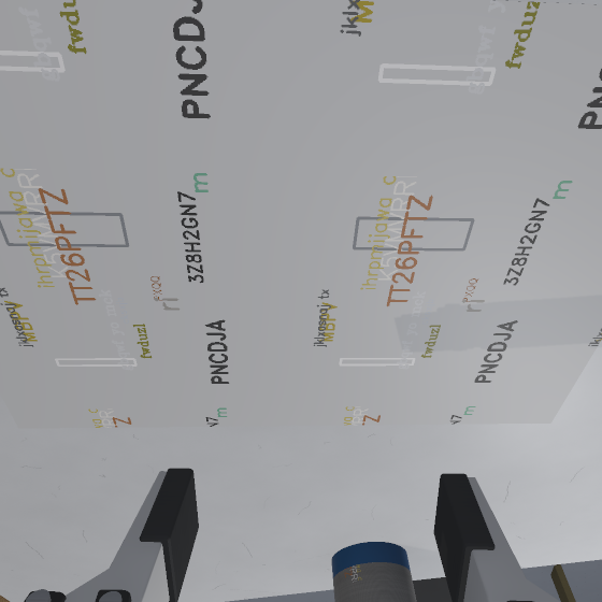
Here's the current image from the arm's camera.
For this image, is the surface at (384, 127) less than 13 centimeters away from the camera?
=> No.
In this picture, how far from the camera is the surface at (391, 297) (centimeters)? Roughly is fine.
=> ~23 centimeters.
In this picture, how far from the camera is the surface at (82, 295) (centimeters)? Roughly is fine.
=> ~22 centimeters.
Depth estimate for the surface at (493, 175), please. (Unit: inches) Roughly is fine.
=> ~7 inches.
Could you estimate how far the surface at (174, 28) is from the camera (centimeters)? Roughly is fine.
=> ~15 centimeters.
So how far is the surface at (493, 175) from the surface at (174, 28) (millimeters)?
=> ~120 millimeters.
